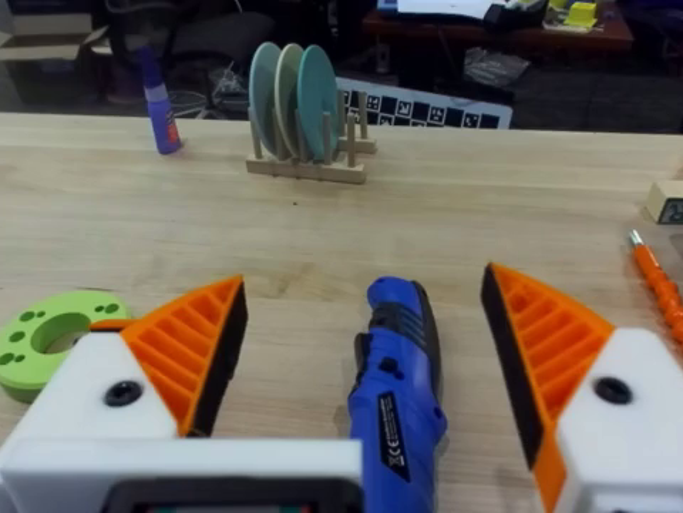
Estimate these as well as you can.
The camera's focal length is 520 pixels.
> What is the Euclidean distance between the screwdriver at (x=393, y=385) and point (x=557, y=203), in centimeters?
Between the screwdriver at (x=393, y=385) and point (x=557, y=203), the distance is 31.1 cm.
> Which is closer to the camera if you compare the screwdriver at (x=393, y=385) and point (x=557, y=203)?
Of point (x=557, y=203) and the screwdriver at (x=393, y=385), the one nearer the lens is the screwdriver at (x=393, y=385).
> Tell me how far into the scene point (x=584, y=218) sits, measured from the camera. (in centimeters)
The range from the camera to point (x=584, y=218) is 49.2 cm.
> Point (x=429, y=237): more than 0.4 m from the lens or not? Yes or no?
yes
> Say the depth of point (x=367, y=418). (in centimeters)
Point (x=367, y=418) has a depth from the camera of 28.2 cm.
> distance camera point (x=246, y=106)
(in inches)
Point (x=246, y=106) sits 113.7 in from the camera.
